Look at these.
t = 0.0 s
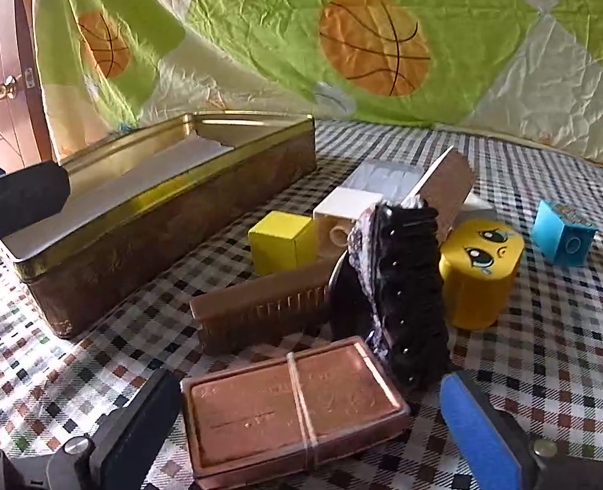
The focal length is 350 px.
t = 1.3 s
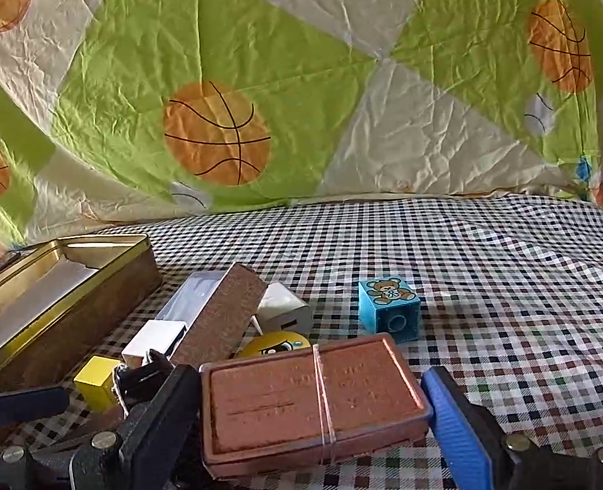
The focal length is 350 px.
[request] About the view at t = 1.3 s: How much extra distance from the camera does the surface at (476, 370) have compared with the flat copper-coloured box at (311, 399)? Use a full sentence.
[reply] The depth gap between the flat copper-coloured box at (311, 399) and the farther surface at (476, 370) is 80 mm.
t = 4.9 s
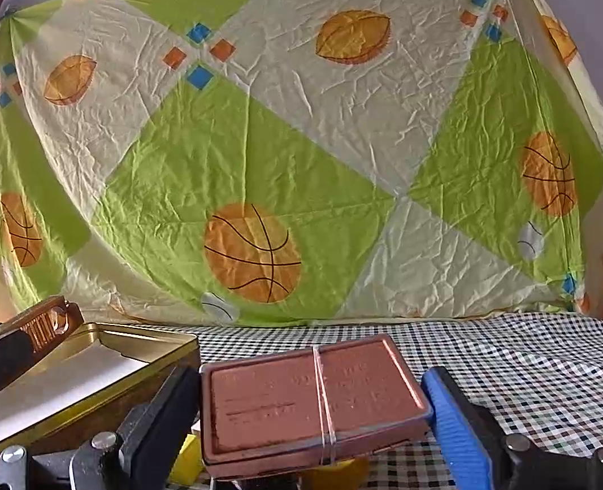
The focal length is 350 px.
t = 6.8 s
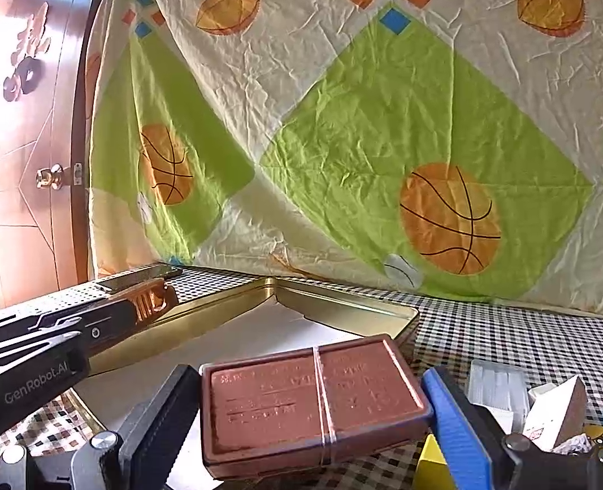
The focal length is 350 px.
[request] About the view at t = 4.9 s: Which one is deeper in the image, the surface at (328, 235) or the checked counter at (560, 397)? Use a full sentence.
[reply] Between the checked counter at (560, 397) and the surface at (328, 235), the greater distance from the camera belongs to the surface at (328, 235).
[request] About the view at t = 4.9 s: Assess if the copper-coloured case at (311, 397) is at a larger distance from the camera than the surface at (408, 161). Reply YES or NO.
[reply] NO
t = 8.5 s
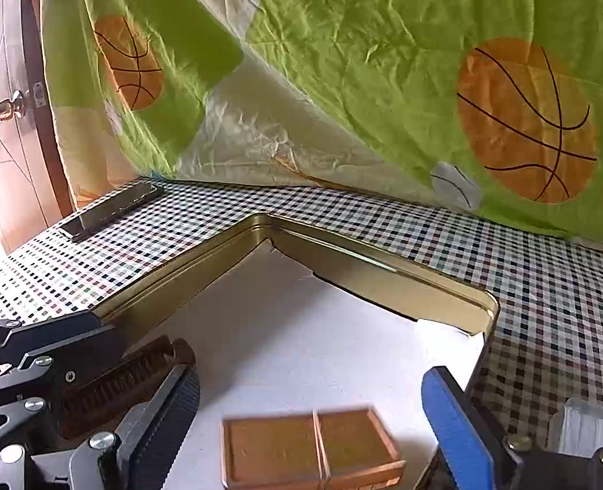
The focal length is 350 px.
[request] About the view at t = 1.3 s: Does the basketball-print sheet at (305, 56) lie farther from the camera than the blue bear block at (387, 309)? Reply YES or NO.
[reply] YES
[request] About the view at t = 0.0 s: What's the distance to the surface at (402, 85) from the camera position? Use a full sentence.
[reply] The surface at (402, 85) lies at roughly 438 mm from the camera.
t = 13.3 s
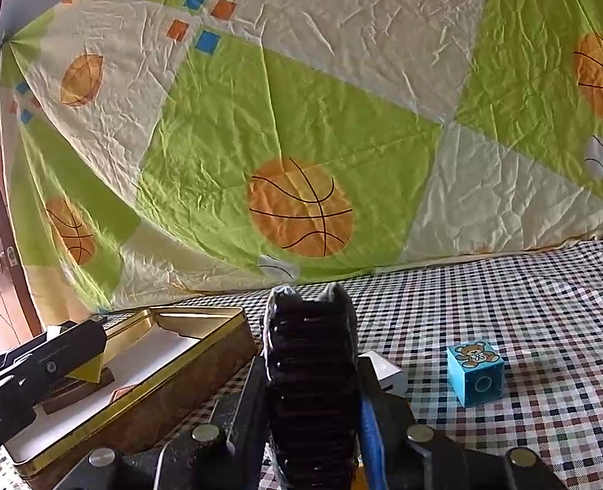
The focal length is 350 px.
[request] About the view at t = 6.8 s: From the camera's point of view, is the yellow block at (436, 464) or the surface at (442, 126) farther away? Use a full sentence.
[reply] Comparing the yellow block at (436, 464) and the surface at (442, 126), the more distant object is the surface at (442, 126).
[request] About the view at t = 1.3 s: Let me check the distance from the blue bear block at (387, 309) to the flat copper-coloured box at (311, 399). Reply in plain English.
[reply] Straight-line distance, the blue bear block at (387, 309) to the flat copper-coloured box at (311, 399): 118 mm.
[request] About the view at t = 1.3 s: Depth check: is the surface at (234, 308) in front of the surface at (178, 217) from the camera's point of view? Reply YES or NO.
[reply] YES
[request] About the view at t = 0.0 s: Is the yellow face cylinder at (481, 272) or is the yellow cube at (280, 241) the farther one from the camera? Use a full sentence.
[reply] Between the yellow face cylinder at (481, 272) and the yellow cube at (280, 241), the greater distance from the camera belongs to the yellow cube.
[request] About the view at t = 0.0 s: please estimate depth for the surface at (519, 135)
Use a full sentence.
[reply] The surface at (519, 135) appears at a camera distance of 415 mm.
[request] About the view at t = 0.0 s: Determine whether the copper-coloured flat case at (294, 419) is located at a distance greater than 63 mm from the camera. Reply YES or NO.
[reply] YES
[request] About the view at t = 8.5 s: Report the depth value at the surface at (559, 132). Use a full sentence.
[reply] The distance from the camera to the surface at (559, 132) comes out to 253 mm.
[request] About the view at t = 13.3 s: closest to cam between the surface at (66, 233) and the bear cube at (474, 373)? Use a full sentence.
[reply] Of the two, the surface at (66, 233) and the bear cube at (474, 373), the one nearest the camera is the bear cube at (474, 373).
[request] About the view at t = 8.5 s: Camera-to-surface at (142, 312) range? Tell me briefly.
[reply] The surface at (142, 312) is at a depth of 219 mm.
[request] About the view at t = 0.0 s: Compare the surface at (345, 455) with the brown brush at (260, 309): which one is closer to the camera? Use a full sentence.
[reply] Weighing the surface at (345, 455) against the brown brush at (260, 309) for camera distance, the nearer is the surface at (345, 455).
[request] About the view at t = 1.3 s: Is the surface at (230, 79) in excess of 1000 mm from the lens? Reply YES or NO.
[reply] NO
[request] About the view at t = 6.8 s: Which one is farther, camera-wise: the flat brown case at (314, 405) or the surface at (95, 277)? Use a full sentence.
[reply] Depth comparison of the flat brown case at (314, 405) and the surface at (95, 277): the farther is the surface at (95, 277).
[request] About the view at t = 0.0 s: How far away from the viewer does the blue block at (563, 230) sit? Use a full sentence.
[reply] Relative to the camera, the blue block at (563, 230) sits at a depth of 178 mm.
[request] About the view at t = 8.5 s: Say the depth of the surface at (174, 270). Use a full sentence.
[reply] The camera sees the surface at (174, 270) at a depth of 234 mm.
